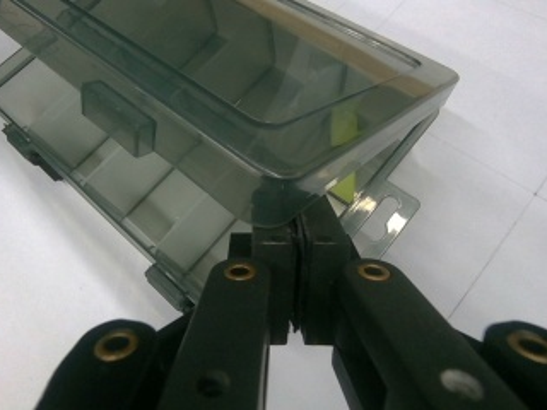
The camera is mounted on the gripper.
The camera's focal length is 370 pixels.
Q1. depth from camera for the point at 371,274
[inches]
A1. 2.9 in

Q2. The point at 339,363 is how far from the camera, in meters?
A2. 0.076 m

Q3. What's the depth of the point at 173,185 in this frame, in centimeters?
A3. 20.1 cm

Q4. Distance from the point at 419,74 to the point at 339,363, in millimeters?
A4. 123 mm

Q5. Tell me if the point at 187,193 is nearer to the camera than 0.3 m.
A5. Yes

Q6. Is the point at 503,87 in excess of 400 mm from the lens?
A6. No

